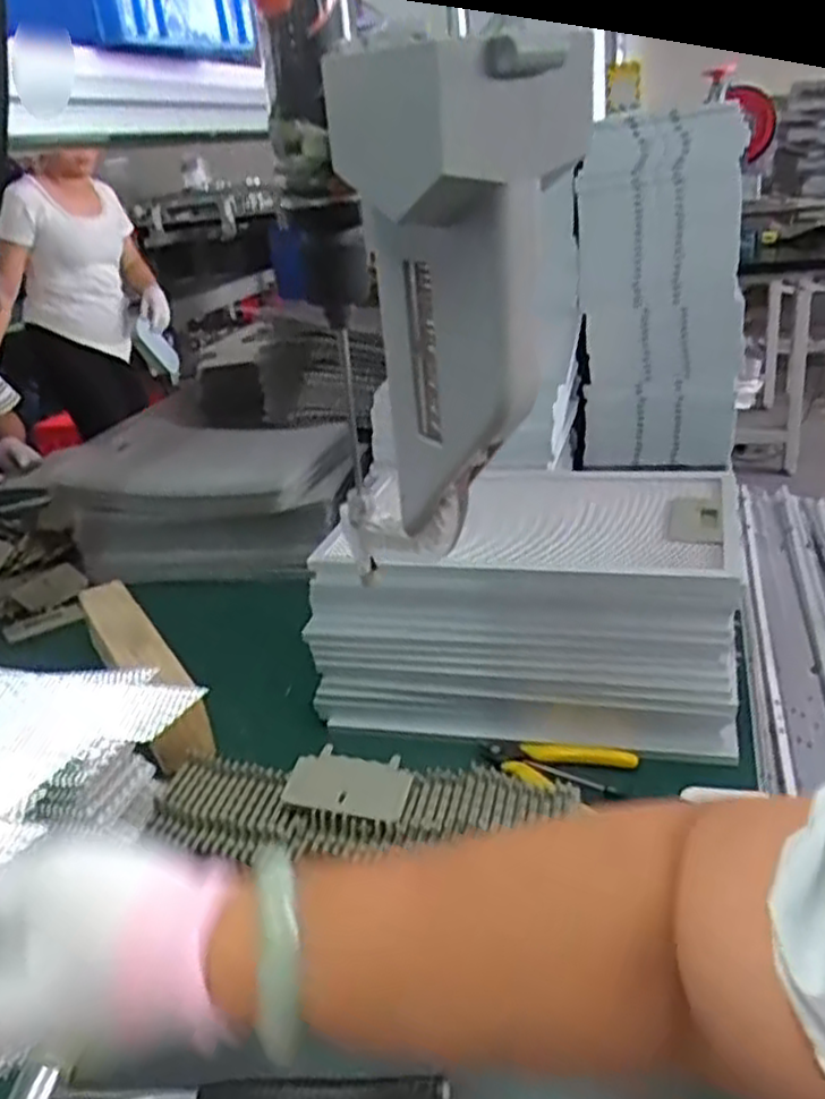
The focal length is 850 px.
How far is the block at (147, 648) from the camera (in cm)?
80.5
